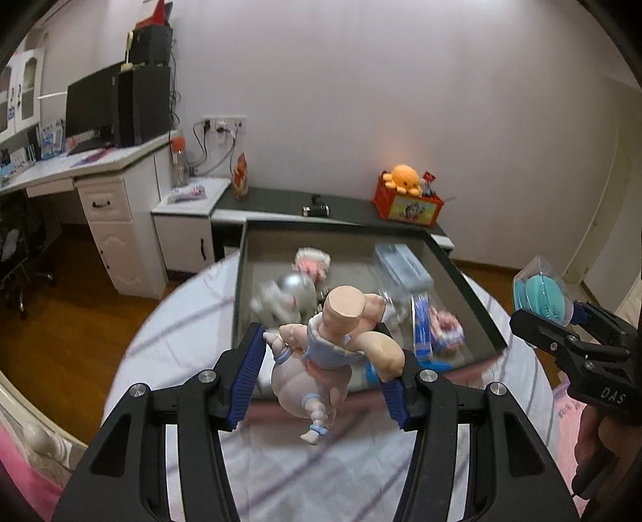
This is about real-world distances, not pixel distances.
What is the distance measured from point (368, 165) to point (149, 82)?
3.849ft

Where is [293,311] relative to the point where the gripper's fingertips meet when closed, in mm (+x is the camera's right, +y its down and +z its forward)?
(-20, 9, 96)

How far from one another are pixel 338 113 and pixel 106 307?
5.095ft

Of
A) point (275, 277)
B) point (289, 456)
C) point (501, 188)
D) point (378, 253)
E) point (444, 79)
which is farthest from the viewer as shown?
point (501, 188)

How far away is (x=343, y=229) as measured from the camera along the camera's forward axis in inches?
13.57

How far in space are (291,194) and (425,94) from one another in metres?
0.91

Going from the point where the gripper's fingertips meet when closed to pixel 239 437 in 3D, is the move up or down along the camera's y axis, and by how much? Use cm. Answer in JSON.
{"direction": "down", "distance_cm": 10.8}

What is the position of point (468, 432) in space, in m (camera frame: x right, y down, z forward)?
(0.159, 0.174, 0.176)

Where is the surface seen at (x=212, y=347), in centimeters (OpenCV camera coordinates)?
(-10.4, 8.3, 22.4)

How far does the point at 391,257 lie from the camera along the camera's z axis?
13.16 inches

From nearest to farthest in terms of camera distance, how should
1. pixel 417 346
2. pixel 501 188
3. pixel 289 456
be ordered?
pixel 289 456
pixel 417 346
pixel 501 188

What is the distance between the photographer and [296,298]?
235 millimetres

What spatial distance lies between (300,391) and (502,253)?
7.280 feet

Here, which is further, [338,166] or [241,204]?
[338,166]

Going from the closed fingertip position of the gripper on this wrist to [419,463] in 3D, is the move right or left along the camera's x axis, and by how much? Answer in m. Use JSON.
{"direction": "right", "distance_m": 0.025}

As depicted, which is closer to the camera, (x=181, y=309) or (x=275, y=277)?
(x=181, y=309)

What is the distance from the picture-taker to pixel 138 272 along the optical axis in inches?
37.62

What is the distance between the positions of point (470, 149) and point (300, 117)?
99.8 centimetres

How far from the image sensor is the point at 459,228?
4.893 feet

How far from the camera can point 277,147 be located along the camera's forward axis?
114.5 cm

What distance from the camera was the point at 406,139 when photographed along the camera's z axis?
1.13 meters

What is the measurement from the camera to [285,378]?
0.335ft

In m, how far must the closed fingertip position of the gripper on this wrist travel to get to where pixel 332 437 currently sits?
0.12

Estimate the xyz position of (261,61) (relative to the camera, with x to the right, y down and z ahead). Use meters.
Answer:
(-0.251, -0.954, 0.852)

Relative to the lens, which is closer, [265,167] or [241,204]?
[241,204]

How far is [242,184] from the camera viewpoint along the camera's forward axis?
1.09 metres

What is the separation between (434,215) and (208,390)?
1333 millimetres
